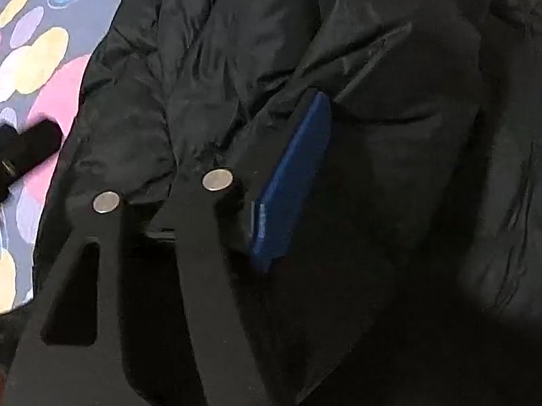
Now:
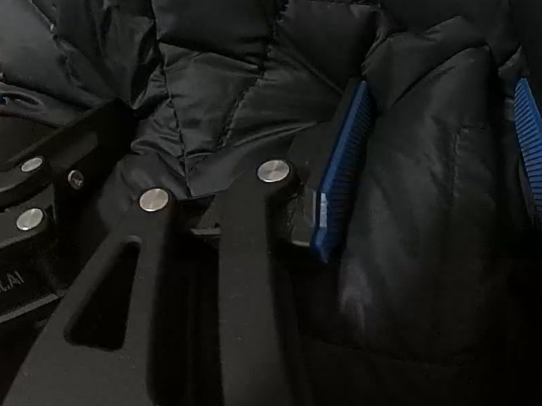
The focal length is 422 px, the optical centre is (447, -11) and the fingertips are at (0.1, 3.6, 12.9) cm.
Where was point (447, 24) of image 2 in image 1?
[421, 75]
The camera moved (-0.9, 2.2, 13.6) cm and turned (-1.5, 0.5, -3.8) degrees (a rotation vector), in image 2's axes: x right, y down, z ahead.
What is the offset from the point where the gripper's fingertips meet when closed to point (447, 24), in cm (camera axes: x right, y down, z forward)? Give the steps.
Match in image 1: (421, 75)
Lens distortion: too large to triangulate
Depth ≈ 11.8 cm
Right of the camera = (x - centre x) * depth / focal length = (447 - 447) * 11.8 / 422 = 0.0 cm
Down from the camera = (y - centre y) * depth / focal length = (24 - (-11)) * 11.8 / 422 = 1.0 cm
From the fingertips = (right, down, depth) - fingertips = (0.0, 1.0, 11.8) - (0.1, 3.6, 12.9) = (-0.1, -2.6, -1.1) cm
Would closing now pinch that exact spot? no
